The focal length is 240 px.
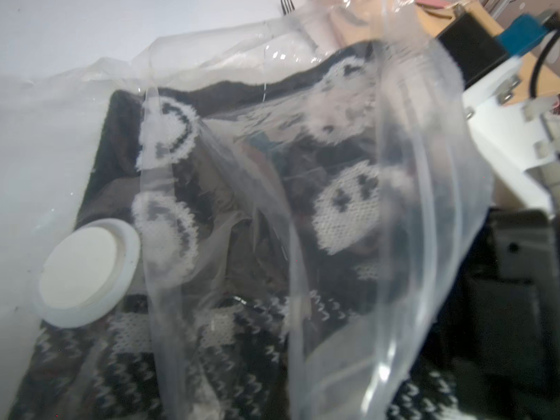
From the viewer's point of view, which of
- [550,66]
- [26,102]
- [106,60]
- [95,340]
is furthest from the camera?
[550,66]

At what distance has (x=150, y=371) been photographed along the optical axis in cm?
11.9

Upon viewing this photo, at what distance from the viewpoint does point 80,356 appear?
123 millimetres

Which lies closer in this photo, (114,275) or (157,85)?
(114,275)

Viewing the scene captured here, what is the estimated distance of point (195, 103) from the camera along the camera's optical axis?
20.7cm

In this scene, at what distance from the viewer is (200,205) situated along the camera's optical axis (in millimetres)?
159

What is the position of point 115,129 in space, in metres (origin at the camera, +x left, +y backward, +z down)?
(0.126, -0.193, -0.059)

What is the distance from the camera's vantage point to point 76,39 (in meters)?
0.244

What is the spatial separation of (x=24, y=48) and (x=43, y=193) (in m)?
0.151

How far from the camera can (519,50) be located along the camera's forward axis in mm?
92

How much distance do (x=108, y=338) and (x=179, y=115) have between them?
0.151 metres

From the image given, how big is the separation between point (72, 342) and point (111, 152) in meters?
0.118

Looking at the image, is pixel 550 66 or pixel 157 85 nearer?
pixel 157 85

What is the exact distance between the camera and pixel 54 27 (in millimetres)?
247

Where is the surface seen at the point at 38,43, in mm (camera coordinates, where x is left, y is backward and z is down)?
(223, -235, -145)

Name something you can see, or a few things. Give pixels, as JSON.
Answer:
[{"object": "scarf", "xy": [345, 203]}]

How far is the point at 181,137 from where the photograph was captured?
0.187 m

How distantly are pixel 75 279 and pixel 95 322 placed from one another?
23 mm
